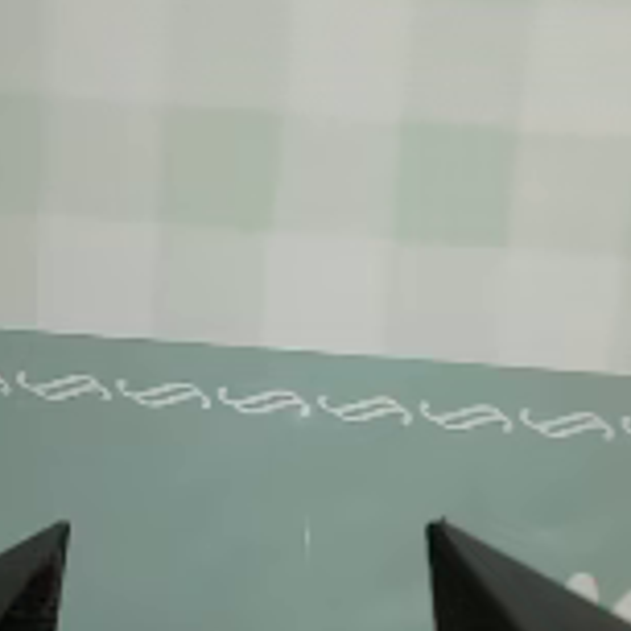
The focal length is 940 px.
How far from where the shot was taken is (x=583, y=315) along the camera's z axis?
13.59 inches

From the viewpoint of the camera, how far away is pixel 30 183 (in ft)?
1.07

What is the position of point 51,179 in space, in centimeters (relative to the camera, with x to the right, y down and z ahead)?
(-9.2, -4.8, 32.7)

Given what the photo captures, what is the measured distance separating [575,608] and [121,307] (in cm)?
22.1

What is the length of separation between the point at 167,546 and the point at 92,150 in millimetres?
148

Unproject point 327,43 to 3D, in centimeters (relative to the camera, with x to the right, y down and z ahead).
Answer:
(0.4, -9.2, 32.7)

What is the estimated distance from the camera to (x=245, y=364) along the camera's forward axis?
1.119ft

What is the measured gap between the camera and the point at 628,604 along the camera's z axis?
0.36 m

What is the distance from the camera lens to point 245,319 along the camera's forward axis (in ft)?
1.11

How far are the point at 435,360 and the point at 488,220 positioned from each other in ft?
0.17

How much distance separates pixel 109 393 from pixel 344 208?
108 millimetres

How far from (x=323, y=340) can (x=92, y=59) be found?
12.6 cm

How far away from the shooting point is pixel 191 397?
34.1 cm

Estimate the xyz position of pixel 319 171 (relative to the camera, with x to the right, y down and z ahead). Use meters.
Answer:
(0.001, -0.050, 0.333)

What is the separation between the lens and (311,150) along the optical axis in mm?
332

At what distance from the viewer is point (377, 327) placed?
13.46 inches

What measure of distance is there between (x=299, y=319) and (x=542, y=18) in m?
0.13

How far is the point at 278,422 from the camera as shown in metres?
0.34
